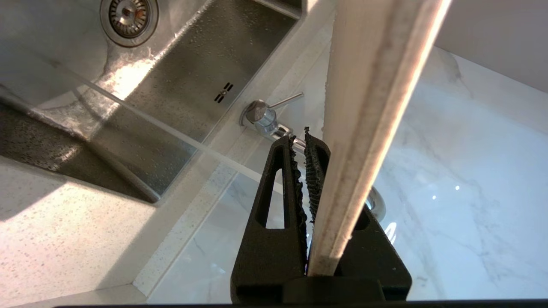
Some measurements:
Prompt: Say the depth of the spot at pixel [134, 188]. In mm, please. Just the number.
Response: 486

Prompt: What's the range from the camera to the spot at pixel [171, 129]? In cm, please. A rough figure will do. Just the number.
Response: 40

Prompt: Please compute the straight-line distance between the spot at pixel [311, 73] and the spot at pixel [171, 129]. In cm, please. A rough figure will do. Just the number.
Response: 40

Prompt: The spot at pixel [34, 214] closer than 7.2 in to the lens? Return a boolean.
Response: false

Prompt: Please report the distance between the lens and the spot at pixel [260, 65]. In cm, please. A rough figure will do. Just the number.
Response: 58

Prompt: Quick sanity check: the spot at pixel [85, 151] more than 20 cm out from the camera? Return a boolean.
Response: true

